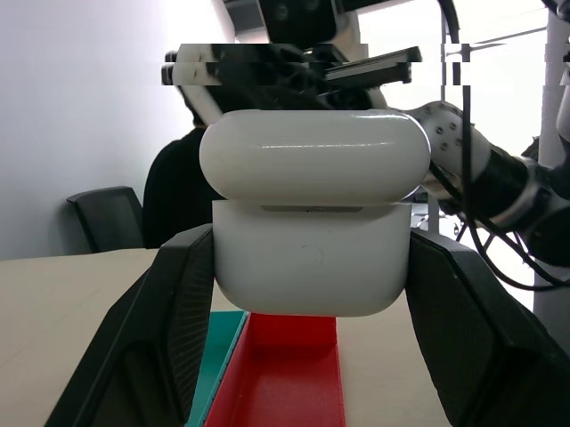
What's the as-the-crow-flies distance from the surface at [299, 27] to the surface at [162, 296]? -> 173 mm
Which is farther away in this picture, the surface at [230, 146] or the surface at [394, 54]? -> the surface at [394, 54]
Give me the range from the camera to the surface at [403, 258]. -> 87 mm
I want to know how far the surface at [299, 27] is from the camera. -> 188 mm
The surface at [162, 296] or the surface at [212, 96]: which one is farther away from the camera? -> the surface at [212, 96]
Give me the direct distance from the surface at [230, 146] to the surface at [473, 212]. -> 261 mm
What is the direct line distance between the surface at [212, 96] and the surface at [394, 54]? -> 80 mm
